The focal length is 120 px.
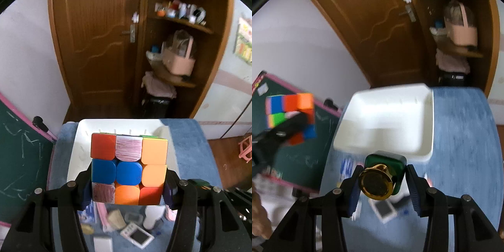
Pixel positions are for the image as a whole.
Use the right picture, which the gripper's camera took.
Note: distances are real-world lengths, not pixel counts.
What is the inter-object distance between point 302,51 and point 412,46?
99.5 cm

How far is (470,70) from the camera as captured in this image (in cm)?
65.3

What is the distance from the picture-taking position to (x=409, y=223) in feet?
0.768

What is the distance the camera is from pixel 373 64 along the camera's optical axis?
4.233ft

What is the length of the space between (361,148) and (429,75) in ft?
3.959

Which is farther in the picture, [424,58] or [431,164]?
[424,58]

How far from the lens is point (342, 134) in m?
0.407

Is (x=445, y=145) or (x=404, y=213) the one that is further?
(x=445, y=145)

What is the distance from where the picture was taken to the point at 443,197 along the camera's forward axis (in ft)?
0.200

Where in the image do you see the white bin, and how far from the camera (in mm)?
(389,120), 441 mm

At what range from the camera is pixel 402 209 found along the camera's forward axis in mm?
267

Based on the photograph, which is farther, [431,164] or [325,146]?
[325,146]

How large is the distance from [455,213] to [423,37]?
1.259 m

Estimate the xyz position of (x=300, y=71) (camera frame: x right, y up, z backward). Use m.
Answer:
(-0.571, 0.413, -0.678)

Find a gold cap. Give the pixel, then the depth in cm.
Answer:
(376,184), 9.2 cm

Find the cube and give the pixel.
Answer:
(292, 114)

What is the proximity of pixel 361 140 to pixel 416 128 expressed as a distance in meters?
0.204

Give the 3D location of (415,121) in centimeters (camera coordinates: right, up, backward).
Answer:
(12.7, 1.5, -39.2)

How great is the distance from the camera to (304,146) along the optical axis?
52.8cm

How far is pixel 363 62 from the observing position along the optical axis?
1.279 metres
